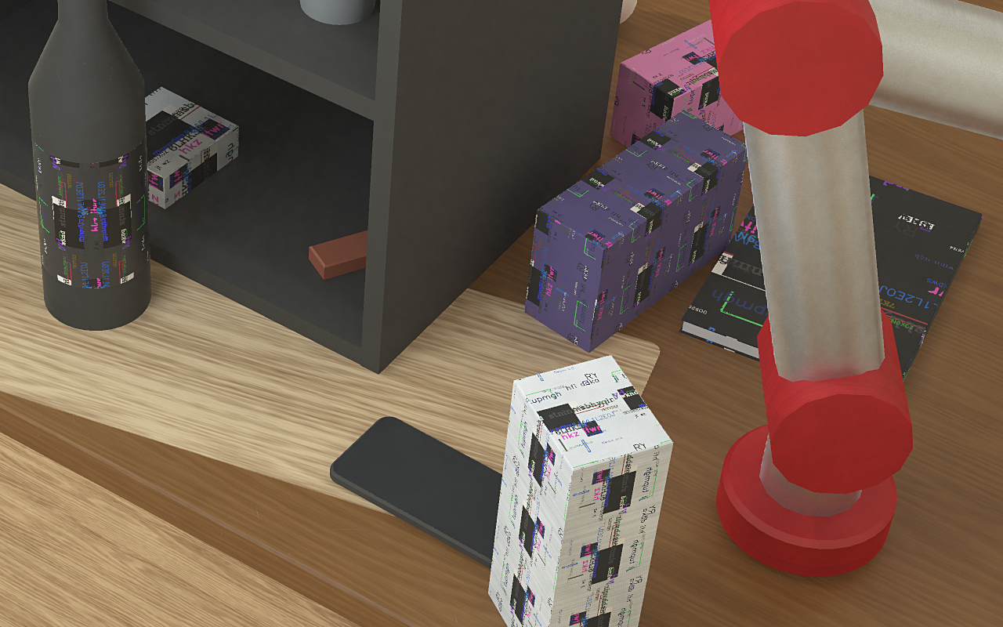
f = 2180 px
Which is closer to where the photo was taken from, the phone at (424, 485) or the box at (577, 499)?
box
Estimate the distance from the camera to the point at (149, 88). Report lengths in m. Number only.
1.73
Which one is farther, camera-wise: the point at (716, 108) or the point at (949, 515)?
point at (716, 108)
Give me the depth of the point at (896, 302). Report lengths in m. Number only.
1.62
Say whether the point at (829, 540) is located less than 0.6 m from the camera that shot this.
no
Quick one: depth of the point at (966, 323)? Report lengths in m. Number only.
1.63
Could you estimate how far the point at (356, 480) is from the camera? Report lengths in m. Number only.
1.44
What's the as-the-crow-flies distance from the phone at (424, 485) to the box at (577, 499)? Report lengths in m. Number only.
0.23
